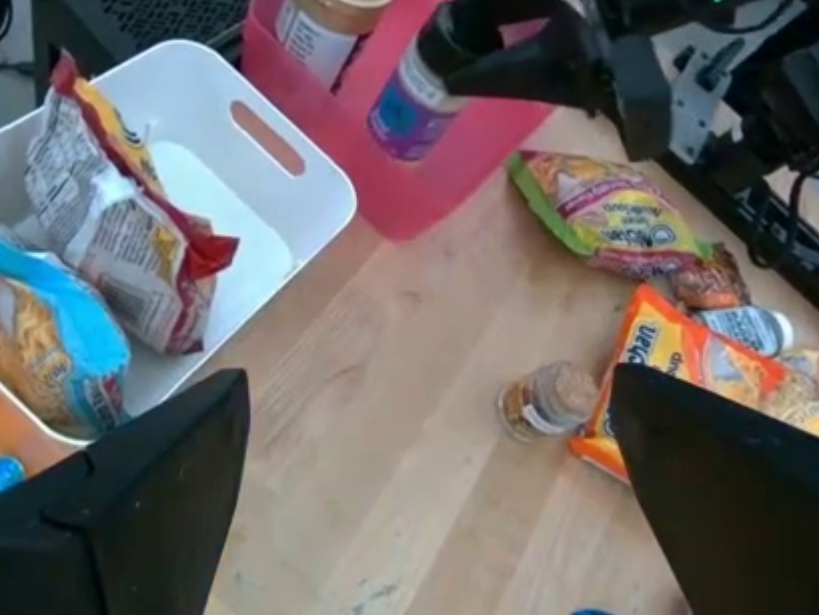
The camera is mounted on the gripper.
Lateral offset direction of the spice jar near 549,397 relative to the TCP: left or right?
Right
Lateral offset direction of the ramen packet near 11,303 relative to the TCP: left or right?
Left
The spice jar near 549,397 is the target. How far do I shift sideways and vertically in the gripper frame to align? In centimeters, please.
9.9 centimeters right and 14.7 centimeters down
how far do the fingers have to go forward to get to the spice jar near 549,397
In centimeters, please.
Approx. 24.4 centimeters
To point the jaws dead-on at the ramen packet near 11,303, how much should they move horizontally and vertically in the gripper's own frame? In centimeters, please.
13.6 centimeters left and 3.3 centimeters down
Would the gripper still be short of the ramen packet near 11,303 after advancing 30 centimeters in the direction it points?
No
